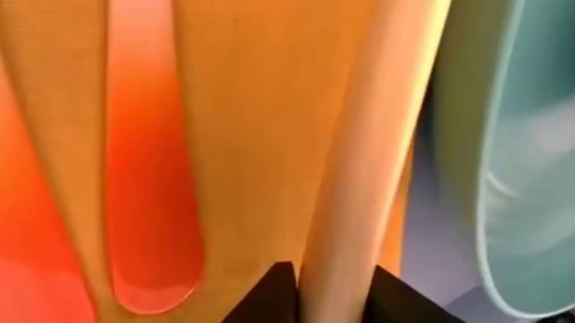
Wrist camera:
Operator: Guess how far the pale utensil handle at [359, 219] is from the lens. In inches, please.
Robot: about 3 in
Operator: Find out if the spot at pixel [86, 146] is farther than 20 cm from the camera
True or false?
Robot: false
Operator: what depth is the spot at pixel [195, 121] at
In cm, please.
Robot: about 9 cm
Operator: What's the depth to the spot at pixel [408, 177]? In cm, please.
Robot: about 15 cm
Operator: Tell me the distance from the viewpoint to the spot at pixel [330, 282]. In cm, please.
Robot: about 8 cm
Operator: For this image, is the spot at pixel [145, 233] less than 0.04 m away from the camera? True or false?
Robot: false
